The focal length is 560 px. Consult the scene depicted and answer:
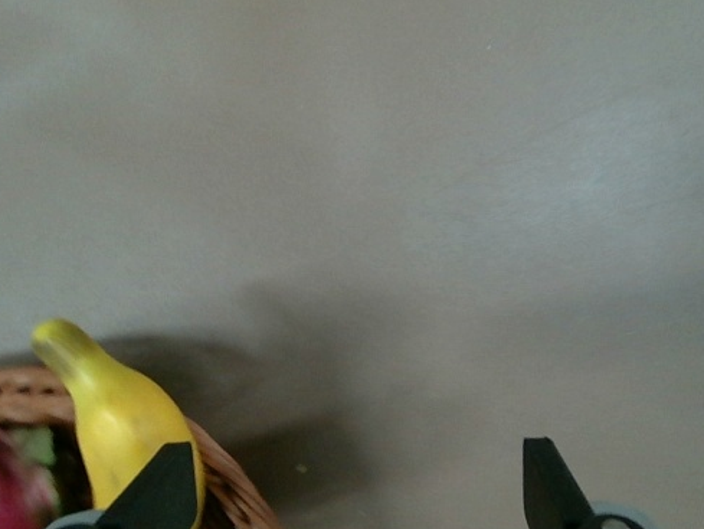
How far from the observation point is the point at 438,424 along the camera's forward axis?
30.8 centimetres

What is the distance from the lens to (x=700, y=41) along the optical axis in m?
0.295

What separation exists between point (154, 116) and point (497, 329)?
230 mm

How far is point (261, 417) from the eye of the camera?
318 mm

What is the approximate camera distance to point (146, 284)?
32.6cm

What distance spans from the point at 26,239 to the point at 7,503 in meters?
0.142

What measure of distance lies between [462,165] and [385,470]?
0.175m

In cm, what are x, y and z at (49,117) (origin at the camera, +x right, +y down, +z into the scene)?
(-17.5, -8.5, 33.3)

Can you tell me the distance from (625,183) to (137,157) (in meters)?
0.277

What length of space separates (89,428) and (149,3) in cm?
24.3

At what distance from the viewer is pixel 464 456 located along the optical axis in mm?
306

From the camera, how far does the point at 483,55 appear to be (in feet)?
1.009

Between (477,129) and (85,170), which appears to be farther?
(85,170)

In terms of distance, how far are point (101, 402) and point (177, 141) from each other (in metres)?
0.166

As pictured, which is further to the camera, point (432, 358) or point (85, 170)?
point (85, 170)

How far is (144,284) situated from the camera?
1.069ft

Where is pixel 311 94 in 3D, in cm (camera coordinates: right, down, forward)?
(-2.3, -9.7, 31.7)

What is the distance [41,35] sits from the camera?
13.14 inches

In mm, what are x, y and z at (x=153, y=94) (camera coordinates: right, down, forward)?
(-114, -98, 327)

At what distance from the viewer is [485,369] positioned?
0.306 m
